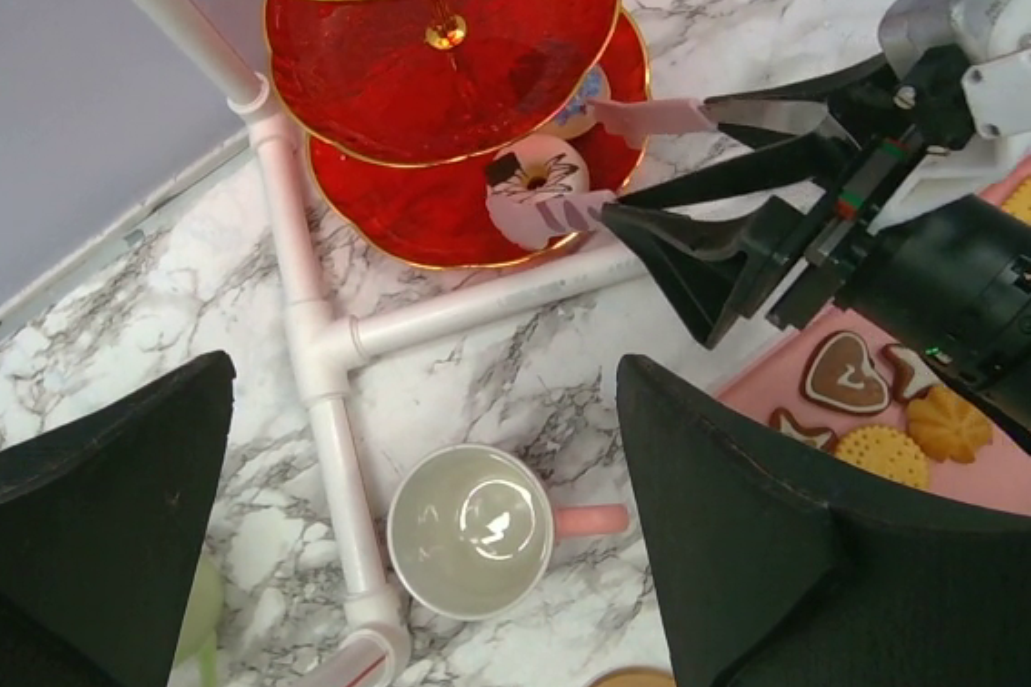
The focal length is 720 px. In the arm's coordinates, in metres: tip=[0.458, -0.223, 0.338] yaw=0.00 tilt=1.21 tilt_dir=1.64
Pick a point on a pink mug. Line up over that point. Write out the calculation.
Pink mug: pixel (475, 524)
Spot straight below the gripper: (543, 472)
Gap right in the picture ≈ -0.044 m
Gap up in the picture ≈ -0.030 m
Picture right, in the arm's axes = (cos(yaw), sin(yaw)) = (cos(0.00), sin(0.00)) = (1.000, 0.000)
Picture up, in the arm's axes = (-sin(yaw), cos(yaw)) = (0.000, 1.000)
Move = gap right × picture right + gap up × picture up = -0.044 × (1.000, 0.000) + (-0.030) × (0.000, 1.000) = (-0.044, -0.030) m
New position = tip + move = (0.458, -0.223) + (-0.044, -0.030) = (0.414, -0.253) m
Distance to move = √((-0.044)² + (-0.030)²) = 0.053 m
Already lined up (within 0.02 m)? 0.053 ≥ 0.02, so no
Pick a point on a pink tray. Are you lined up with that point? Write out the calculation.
Pink tray: pixel (997, 480)
Spot straight below the gripper: (543, 472)
Gap right in the picture ≈ 0.250 m
Gap up in the picture ≈ -0.010 m
Picture right, in the arm's axes = (cos(yaw), sin(yaw)) = (cos(0.00), sin(0.00)) = (1.000, 0.000)
Picture up, in the arm's axes = (-sin(yaw), cos(yaw)) = (0.000, 1.000)
Move = gap right × picture right + gap up × picture up = 0.250 × (1.000, 0.000) + (-0.010) × (0.000, 1.000) = (0.250, -0.010) m
New position = tip + move = (0.458, -0.223) + (0.250, -0.010) = (0.708, -0.233) m
Distance to move = √(0.250² + (-0.010)²) = 0.250 m
Lined up (within 0.02 m)? 0.250 ≥ 0.02, so no
